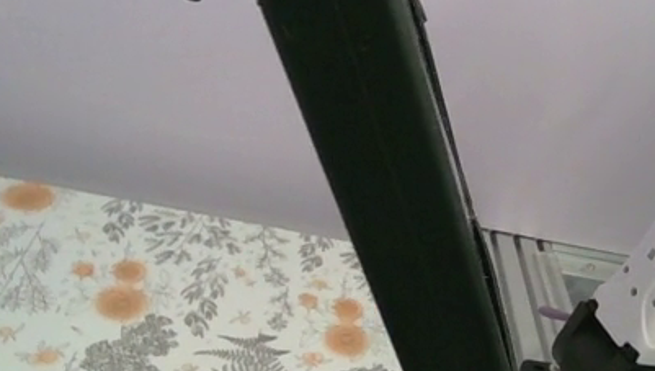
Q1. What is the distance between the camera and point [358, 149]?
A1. Looks like 6.7 centimetres.

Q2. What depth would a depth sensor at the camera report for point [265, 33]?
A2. 72.0 centimetres, roughly.

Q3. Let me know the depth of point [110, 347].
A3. Roughly 59.1 centimetres.

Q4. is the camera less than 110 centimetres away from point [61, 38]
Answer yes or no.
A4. yes

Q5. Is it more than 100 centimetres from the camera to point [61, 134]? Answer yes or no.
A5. no

